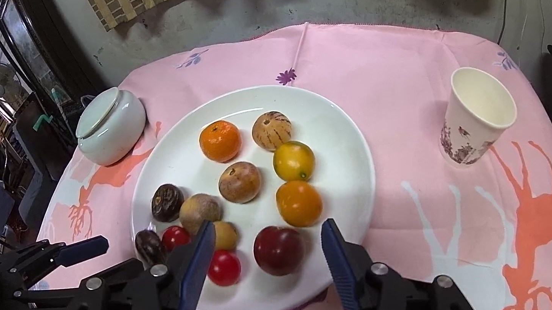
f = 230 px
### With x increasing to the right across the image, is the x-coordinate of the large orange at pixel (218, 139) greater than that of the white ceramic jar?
yes

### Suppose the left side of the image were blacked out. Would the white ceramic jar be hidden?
yes

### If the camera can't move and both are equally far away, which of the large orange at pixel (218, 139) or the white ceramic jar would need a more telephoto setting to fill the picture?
the large orange

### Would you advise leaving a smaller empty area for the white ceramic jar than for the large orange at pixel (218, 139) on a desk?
no

